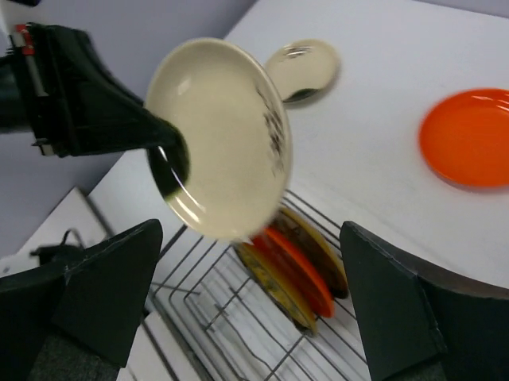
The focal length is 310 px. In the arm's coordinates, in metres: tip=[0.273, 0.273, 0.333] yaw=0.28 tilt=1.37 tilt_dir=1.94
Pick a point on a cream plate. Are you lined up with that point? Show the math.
Cream plate: pixel (209, 87)
Where the gripper would land, going straight down: (356, 305)
Error right in the picture ≈ -0.048 m
Error up in the picture ≈ 0.129 m
Picture right, in the arm's axes = (cos(yaw), sin(yaw)) = (cos(0.28), sin(0.28)) = (0.961, 0.276)
Picture up, in the arm's axes = (-sin(yaw), cos(yaw)) = (-0.276, 0.961)
Move = error right × picture right + error up × picture up = -0.048 × (0.961, 0.276) + 0.129 × (-0.276, 0.961) = (-0.082, 0.111) m
New position = tip + move = (0.273, 0.273) + (-0.082, 0.111) = (0.191, 0.384) m
Length of the move = √((-0.082)² + 0.111²) = 0.138 m
Lined up (within 0.02 m)? 0.138 ≥ 0.02, so no
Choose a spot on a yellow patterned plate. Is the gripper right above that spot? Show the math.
Yellow patterned plate: pixel (280, 286)
Where the gripper would land, going straight down: (356, 305)
Error right in the picture ≈ -0.055 m
Error up in the picture ≈ 0.007 m
Picture right, in the arm's axes = (cos(yaw), sin(yaw)) = (cos(0.28), sin(0.28)) = (0.961, 0.276)
Picture up, in the arm's axes = (-sin(yaw), cos(yaw)) = (-0.276, 0.961)
Move = error right × picture right + error up × picture up = -0.055 × (0.961, 0.276) + 0.007 × (-0.276, 0.961) = (-0.055, -0.008) m
New position = tip + move = (0.273, 0.273) + (-0.055, -0.008) = (0.218, 0.265) m
Length of the move = √((-0.055)² + (-0.008)²) = 0.056 m
Lined up (within 0.02 m)? 0.056 ≥ 0.02, so no
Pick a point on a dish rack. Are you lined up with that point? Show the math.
Dish rack: pixel (234, 333)
Where the gripper would land, going straight down: (356, 305)
Error right in the picture ≈ -0.178 m
Error up in the picture ≈ -0.031 m
Picture right, in the arm's axes = (cos(yaw), sin(yaw)) = (cos(0.28), sin(0.28)) = (0.961, 0.276)
Picture up, in the arm's axes = (-sin(yaw), cos(yaw)) = (-0.276, 0.961)
Move = error right × picture right + error up × picture up = -0.178 × (0.961, 0.276) + (-0.031) × (-0.276, 0.961) = (-0.163, -0.079) m
New position = tip + move = (0.273, 0.273) + (-0.163, -0.079) = (0.110, 0.194) m
Length of the move = √((-0.163)² + (-0.079)²) = 0.181 m
Lined up (within 0.02 m)? 0.181 ≥ 0.02, so no
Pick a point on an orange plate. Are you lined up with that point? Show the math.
Orange plate: pixel (464, 136)
Where the gripper would land, going straight down: (356, 305)
Error right in the picture ≈ 0.175 m
Error up in the picture ≈ 0.209 m
Picture right, in the arm's axes = (cos(yaw), sin(yaw)) = (cos(0.28), sin(0.28)) = (0.961, 0.276)
Picture up, in the arm's axes = (-sin(yaw), cos(yaw)) = (-0.276, 0.961)
Move = error right × picture right + error up × picture up = 0.175 × (0.961, 0.276) + 0.209 × (-0.276, 0.961) = (0.110, 0.249) m
New position = tip + move = (0.273, 0.273) + (0.110, 0.249) = (0.383, 0.522) m
Length of the move = √(0.110² + 0.249²) = 0.272 m
Lined up (within 0.02 m)? 0.272 ≥ 0.02, so no
